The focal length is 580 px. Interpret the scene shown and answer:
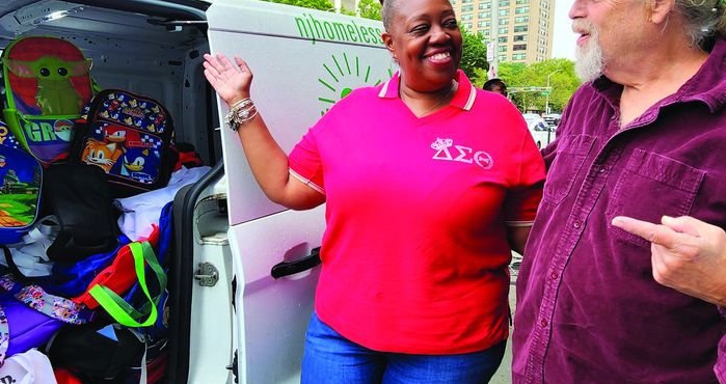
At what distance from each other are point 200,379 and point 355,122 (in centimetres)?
113

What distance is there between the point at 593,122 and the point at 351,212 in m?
0.66

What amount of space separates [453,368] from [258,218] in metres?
0.82

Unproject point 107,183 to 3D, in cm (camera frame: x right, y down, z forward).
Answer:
(-111, -4, 241)

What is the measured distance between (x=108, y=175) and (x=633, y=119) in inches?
80.4

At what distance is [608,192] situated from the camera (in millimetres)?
1328

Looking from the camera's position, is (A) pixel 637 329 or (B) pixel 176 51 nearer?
(A) pixel 637 329

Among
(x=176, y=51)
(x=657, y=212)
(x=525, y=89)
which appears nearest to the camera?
(x=657, y=212)

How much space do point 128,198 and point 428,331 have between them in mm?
1468

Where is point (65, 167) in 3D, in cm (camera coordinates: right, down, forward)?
(-126, -10, 233)

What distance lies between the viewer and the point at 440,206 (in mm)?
1619

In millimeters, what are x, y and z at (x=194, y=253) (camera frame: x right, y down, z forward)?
(-617, 226, 2066)

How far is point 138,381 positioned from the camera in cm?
237

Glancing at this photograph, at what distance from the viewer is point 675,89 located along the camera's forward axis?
1328mm

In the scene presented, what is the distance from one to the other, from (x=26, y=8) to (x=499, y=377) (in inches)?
137

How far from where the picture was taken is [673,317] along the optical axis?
1.24 meters

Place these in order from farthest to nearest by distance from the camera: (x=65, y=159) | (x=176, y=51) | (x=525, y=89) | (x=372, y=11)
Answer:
(x=525, y=89) > (x=372, y=11) > (x=176, y=51) > (x=65, y=159)

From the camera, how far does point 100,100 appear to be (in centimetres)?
246

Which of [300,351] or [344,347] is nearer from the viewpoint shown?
[344,347]

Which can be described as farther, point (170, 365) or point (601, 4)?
point (170, 365)

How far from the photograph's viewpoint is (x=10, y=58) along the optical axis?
7.50 feet

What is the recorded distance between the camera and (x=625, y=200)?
129 cm

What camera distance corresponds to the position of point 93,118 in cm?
245
